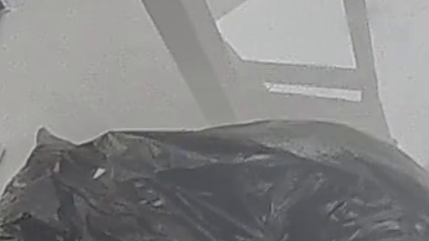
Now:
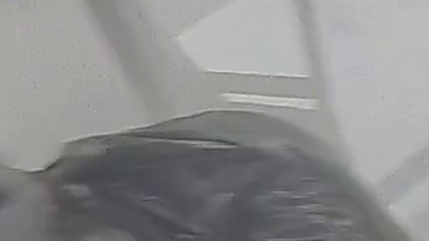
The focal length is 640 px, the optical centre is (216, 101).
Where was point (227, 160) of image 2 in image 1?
[299, 165]
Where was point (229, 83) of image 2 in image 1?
[273, 73]
